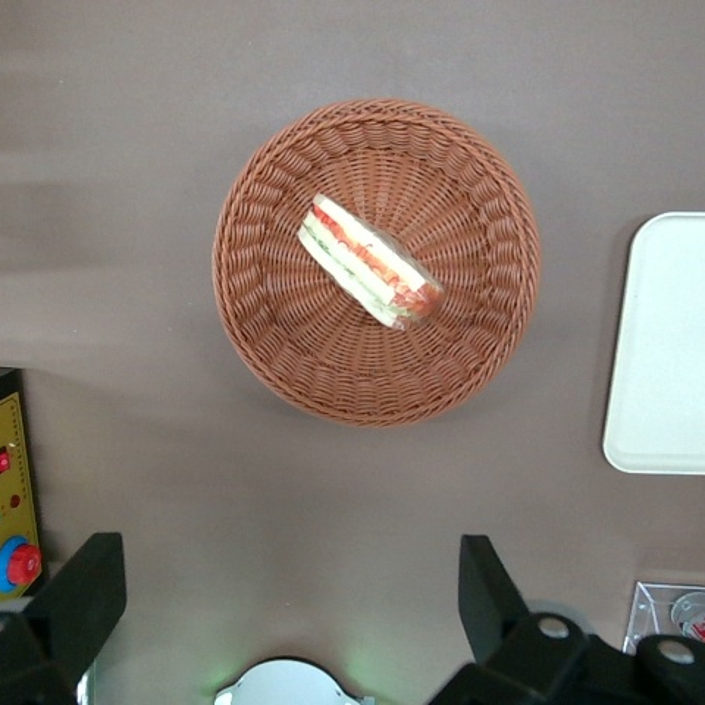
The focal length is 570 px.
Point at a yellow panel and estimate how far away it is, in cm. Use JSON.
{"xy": [0, 497], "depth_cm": 60.1}
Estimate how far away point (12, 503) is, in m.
0.622
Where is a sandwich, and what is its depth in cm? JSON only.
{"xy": [369, 262], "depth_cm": 46.9}
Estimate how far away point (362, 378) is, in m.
0.579
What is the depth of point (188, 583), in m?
0.689
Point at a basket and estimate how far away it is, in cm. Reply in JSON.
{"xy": [263, 340], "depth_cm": 56.0}
